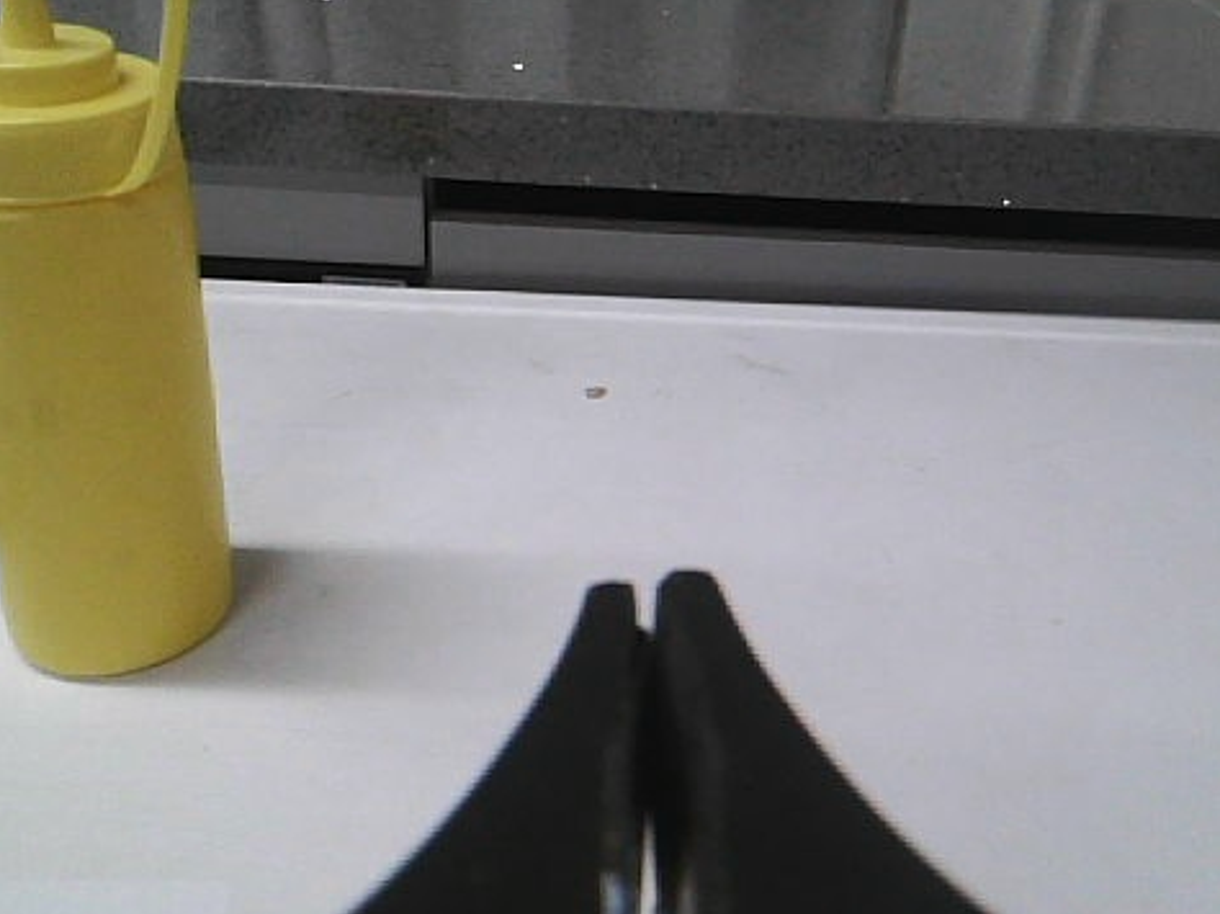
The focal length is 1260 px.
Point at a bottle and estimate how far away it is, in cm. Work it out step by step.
Pixel: (78, 361)
Edges: (60, 20), (68, 677)
Apparent size = sqrt((68 - 60)^2 + (677 - 20)^2) = 657 px
Physical size ≈ 17.8 cm
Depth = focal length * physical size / apparent size = 1260 * 17.8 / 657 = 34.1 cm
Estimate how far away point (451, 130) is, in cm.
55.4
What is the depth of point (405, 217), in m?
0.589
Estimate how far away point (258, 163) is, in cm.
56.3
